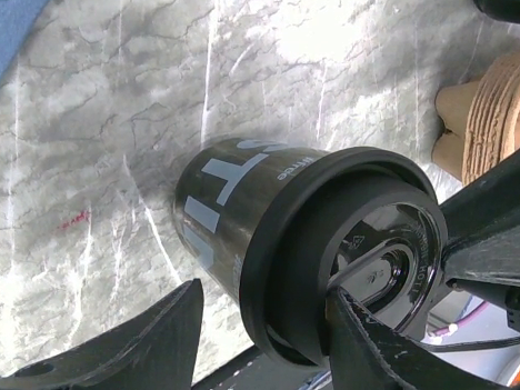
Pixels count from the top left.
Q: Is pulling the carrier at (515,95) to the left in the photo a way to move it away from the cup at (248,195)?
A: no
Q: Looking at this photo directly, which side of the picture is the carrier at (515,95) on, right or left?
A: right
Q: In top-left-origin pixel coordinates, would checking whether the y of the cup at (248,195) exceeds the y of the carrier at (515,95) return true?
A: yes
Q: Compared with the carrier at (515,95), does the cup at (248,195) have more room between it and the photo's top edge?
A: yes
